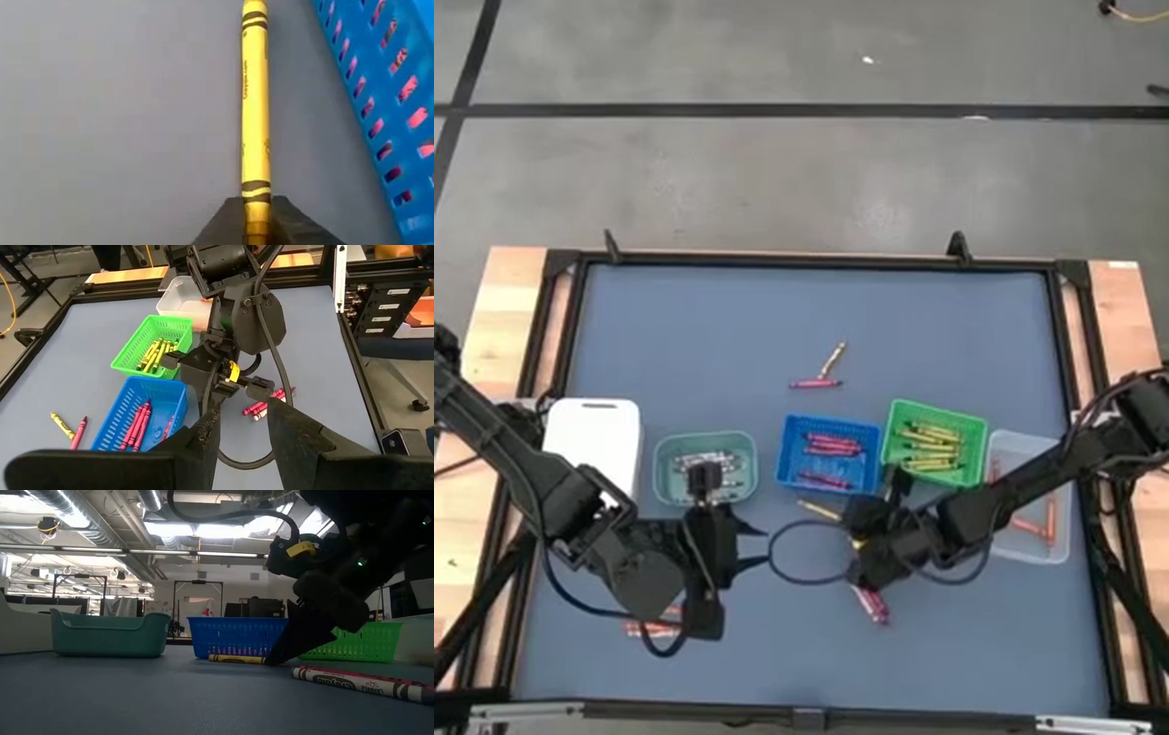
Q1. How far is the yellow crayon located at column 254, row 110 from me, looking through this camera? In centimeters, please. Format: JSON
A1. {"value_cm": 10.9}

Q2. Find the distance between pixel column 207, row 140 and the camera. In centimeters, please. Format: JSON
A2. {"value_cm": 11.1}

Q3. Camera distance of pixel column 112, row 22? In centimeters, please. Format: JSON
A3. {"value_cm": 12.6}

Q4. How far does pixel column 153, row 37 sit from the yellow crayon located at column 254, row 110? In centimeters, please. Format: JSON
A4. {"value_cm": 4.3}

